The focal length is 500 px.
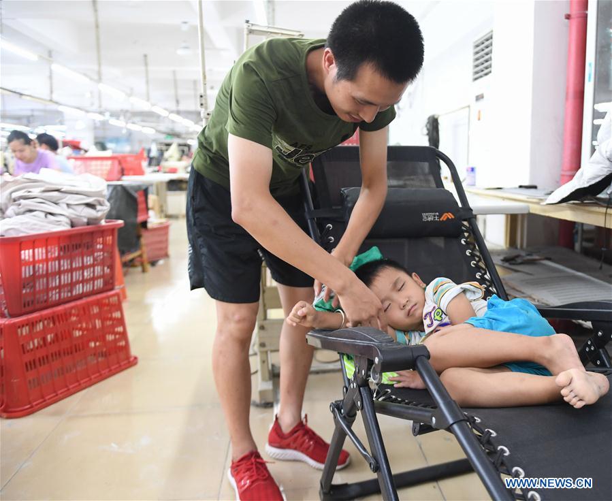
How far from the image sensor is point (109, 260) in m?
2.68

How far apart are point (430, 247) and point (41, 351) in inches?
70.9

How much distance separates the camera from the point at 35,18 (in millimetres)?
8898

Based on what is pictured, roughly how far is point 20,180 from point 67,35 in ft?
33.3

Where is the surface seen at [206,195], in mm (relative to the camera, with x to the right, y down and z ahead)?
(-310, -173, 1551)

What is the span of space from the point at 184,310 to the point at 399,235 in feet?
8.02

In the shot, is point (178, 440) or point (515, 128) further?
point (515, 128)

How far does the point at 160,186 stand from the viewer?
9227 millimetres

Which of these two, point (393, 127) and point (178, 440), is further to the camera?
point (393, 127)

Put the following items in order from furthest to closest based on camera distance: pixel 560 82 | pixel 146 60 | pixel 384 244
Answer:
1. pixel 146 60
2. pixel 560 82
3. pixel 384 244

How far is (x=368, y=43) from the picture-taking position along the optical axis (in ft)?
3.28

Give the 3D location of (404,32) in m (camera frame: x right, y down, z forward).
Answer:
(0.20, -0.44, 1.00)

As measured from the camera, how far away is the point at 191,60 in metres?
12.7

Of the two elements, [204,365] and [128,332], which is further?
[128,332]

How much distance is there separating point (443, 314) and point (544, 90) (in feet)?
7.36

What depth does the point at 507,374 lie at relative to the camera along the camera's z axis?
45.9 inches

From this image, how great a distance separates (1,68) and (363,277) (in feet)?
48.5

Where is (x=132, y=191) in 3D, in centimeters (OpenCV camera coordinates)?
(-165, -56, 471)

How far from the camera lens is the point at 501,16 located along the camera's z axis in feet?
11.3

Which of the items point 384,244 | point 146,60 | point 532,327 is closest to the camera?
point 532,327

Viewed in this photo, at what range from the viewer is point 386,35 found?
0.99 metres

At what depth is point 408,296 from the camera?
1.51m

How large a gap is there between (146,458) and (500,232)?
2.86 meters
